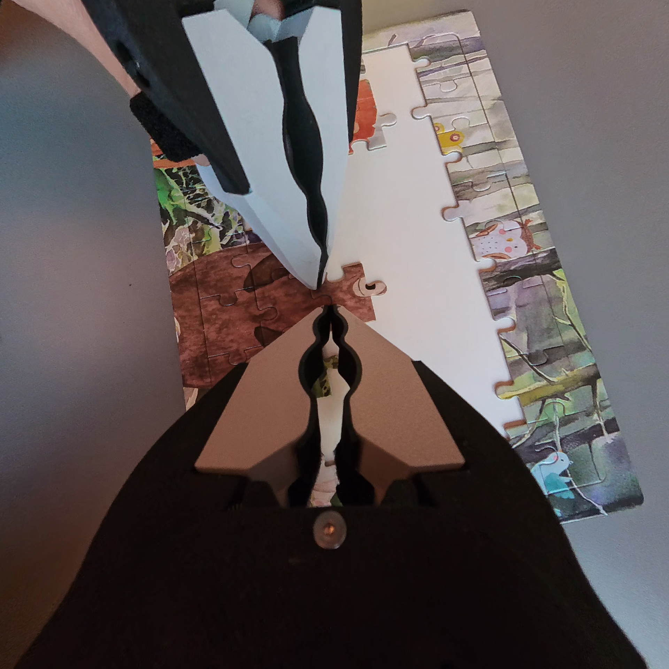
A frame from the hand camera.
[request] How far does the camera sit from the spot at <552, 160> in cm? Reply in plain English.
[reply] The camera's distance to the spot at <552, 160> comes out to 16.4 centimetres.
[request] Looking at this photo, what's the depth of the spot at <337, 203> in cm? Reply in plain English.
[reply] The z-distance from the camera to the spot at <337, 203> is 12.8 centimetres.
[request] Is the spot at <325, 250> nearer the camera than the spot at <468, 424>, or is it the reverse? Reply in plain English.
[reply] Of the spot at <325, 250> and the spot at <468, 424>, the one in front from the camera's view is the spot at <468, 424>.
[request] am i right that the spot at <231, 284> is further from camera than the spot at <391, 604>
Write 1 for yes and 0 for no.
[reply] 1
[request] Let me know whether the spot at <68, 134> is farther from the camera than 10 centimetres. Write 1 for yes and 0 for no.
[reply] 1
